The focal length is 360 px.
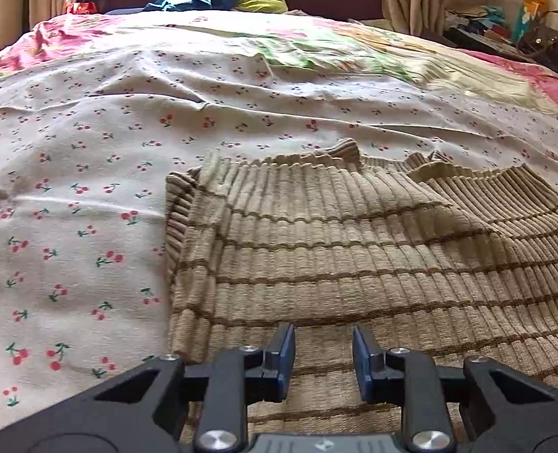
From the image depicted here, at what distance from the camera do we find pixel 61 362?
0.162 metres

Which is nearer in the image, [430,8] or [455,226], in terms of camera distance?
[455,226]

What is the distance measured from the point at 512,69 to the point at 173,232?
105.0cm

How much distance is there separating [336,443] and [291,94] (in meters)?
0.415

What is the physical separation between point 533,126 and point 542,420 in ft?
2.172

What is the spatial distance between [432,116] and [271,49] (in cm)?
31.5

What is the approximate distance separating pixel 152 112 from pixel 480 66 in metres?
0.830

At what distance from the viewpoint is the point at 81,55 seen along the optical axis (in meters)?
0.507

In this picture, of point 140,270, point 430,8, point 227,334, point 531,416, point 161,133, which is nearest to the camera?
point 531,416

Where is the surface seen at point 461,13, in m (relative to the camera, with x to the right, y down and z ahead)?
(0.921, -1.156, 1.516)

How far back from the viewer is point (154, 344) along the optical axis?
0.184m

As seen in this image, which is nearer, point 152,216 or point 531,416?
point 531,416

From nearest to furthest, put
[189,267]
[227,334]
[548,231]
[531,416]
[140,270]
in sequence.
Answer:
[531,416]
[227,334]
[189,267]
[140,270]
[548,231]

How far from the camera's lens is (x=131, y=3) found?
166.7cm

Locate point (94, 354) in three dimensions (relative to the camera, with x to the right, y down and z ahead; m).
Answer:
(-0.103, 0.067, 0.172)

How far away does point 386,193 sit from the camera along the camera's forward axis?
0.823 feet

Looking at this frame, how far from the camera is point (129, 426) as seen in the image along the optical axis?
0.198 ft

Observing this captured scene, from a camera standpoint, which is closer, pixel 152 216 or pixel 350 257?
pixel 350 257

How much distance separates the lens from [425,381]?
0.078 m

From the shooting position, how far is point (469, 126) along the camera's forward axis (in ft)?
1.483

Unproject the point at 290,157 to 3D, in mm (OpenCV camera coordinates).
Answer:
(9, -57, 301)

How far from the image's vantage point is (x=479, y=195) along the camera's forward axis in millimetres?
291

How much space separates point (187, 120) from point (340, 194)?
194 mm
